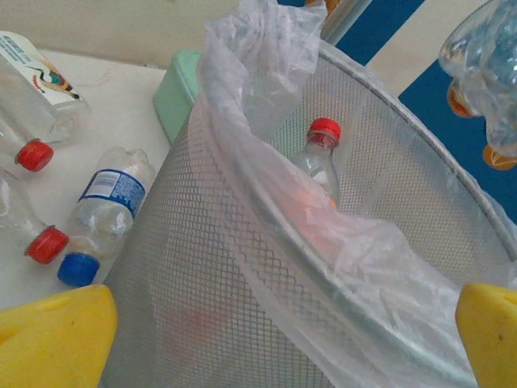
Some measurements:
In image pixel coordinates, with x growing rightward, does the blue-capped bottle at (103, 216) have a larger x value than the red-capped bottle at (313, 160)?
No

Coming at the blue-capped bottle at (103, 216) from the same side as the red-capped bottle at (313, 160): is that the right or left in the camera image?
Right

